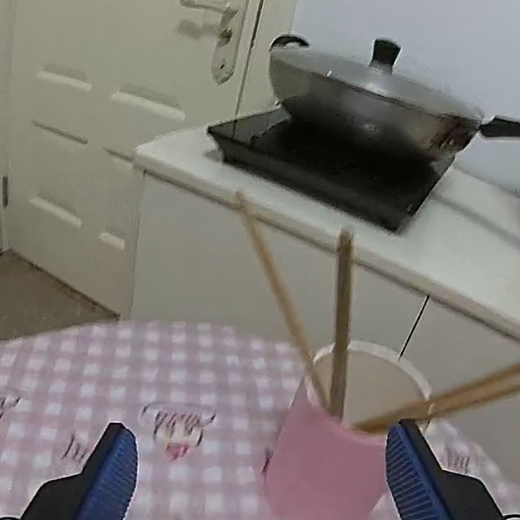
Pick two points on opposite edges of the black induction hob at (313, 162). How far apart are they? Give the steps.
Actual size ~ 27.9 cm
Endpoints: (207, 130), (427, 198)
Apparent size = sqrt((427 - 207)**2 + (198 - 130)**2) = 230 px
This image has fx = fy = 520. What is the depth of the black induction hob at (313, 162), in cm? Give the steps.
Depth = focal length * actual size / apparent size = 520 * 27.9 / 230 = 63.1 cm
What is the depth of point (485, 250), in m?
0.610
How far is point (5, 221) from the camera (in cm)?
162.0
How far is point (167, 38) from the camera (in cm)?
105.8
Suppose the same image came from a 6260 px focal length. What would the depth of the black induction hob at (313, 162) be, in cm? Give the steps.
Depth = focal length * actual size / apparent size = 6260 * 27.9 / 230 = 759.4 cm
